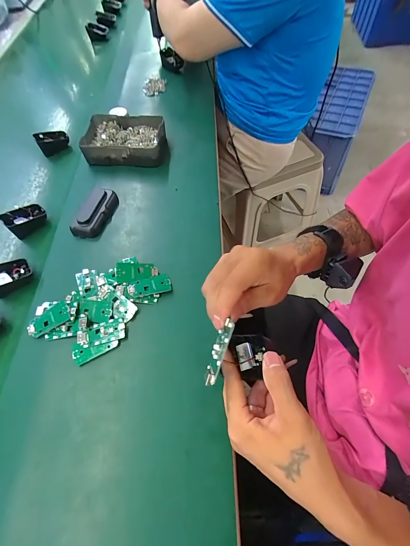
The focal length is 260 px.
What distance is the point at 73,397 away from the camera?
0.339m

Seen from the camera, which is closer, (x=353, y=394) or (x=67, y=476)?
(x=67, y=476)

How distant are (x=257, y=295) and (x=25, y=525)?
1.148 ft

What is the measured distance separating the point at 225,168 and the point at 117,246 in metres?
0.471

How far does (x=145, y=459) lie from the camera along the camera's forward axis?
30.8cm

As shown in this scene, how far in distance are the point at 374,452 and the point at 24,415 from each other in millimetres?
478

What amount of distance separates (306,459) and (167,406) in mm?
183

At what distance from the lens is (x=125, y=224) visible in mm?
480

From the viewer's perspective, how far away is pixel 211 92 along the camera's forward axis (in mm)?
736

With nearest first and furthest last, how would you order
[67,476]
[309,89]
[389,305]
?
[67,476]
[389,305]
[309,89]

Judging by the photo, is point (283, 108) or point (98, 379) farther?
point (283, 108)

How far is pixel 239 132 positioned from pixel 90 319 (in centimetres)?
65.9

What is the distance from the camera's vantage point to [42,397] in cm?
35.2

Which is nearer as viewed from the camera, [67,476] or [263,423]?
[263,423]

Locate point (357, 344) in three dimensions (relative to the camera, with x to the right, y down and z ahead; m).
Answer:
(0.230, 0.108, 0.398)

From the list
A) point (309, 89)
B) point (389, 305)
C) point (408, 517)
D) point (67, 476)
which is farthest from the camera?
point (309, 89)

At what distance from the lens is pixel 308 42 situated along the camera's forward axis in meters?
0.599

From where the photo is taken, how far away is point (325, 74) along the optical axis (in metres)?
0.667

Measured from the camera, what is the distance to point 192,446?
0.316 m

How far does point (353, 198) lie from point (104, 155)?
47.5 centimetres

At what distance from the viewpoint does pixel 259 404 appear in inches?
10.85

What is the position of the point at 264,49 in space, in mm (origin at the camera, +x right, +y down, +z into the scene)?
(136, -509, 601)

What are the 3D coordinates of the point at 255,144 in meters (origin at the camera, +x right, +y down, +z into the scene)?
(0.149, -0.380, 0.785)
